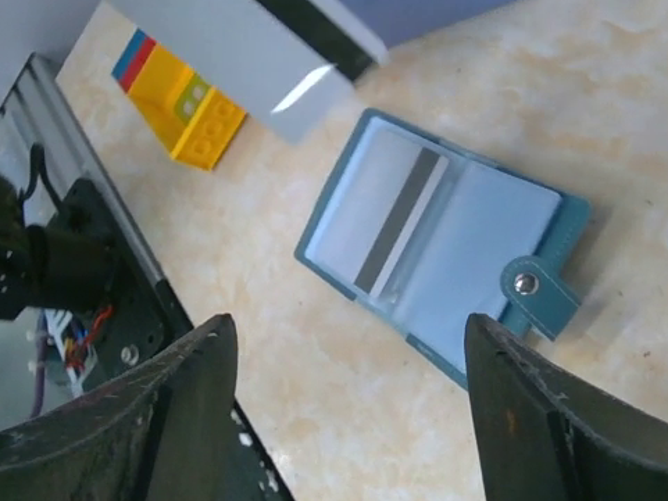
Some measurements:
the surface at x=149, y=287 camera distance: 0.460 metres
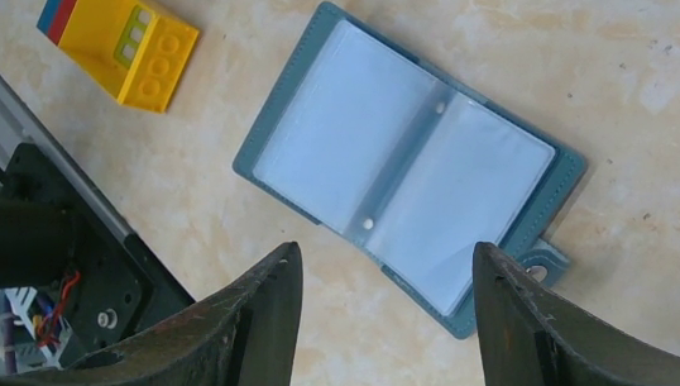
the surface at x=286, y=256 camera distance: 0.131 metres
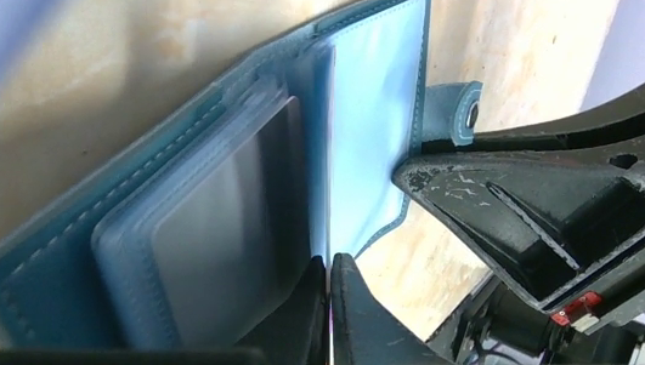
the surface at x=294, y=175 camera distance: 0.135 metres
